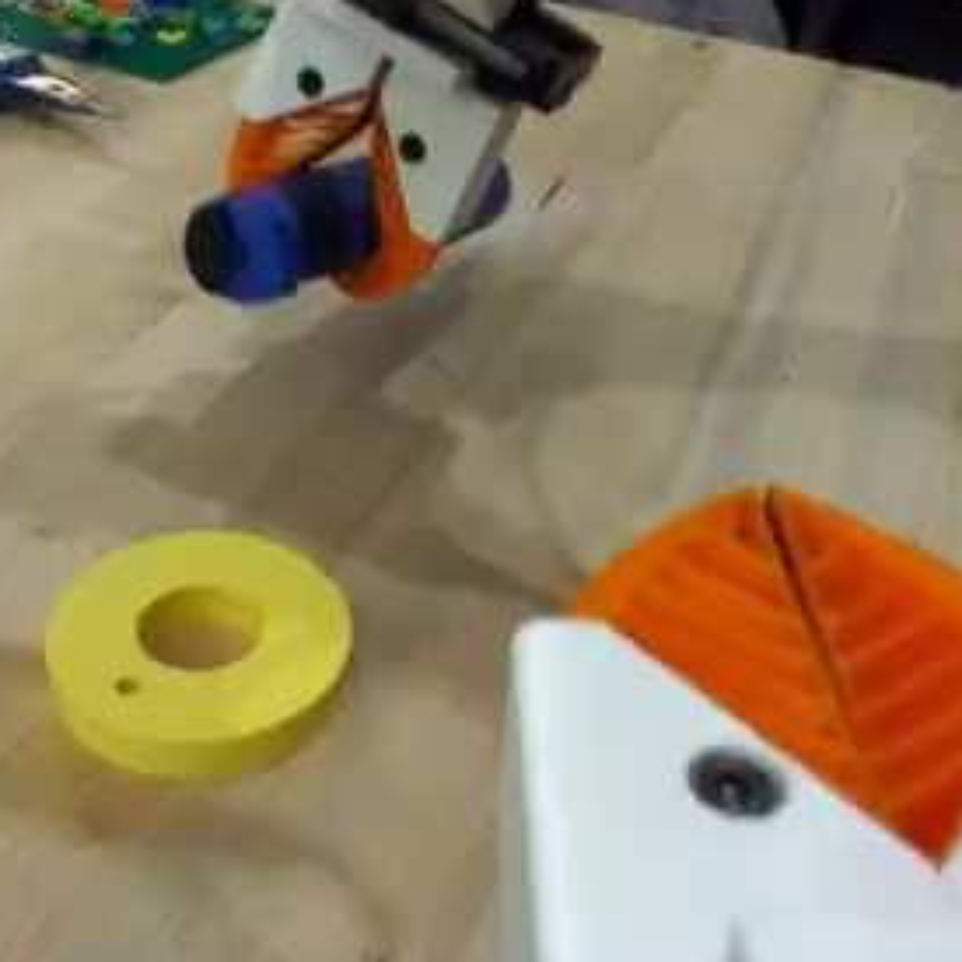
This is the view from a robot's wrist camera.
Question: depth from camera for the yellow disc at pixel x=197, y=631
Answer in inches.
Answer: 15.4 inches.

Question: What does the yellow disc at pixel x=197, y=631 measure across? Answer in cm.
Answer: 8.5 centimeters.

